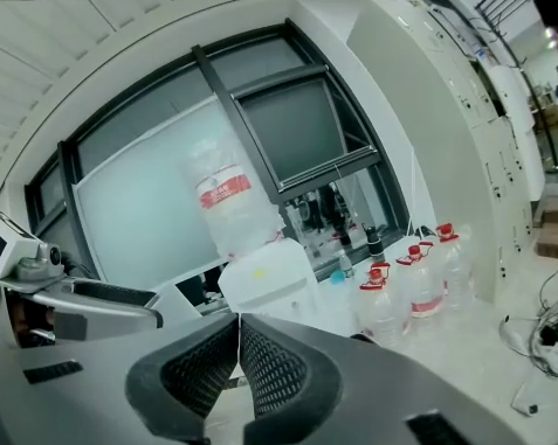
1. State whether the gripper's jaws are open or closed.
closed or nearly closed
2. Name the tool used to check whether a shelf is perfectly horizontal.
a spirit level
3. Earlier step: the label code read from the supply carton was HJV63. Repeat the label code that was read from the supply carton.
The label code read from the supply carton was HJV63.
4. How far does the surface at (252, 146) lie from the point of view of this shot in meters?
around 1.144 m
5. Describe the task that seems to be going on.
The gripper is facing a white water dispenser, perhaps to get water, but the exact task isn't clear.
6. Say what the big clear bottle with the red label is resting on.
a white water dispenser
7. Of the surface at (215, 131) and the dispenser at (273, 272), is the latter farther from the camera? Yes or no?
no
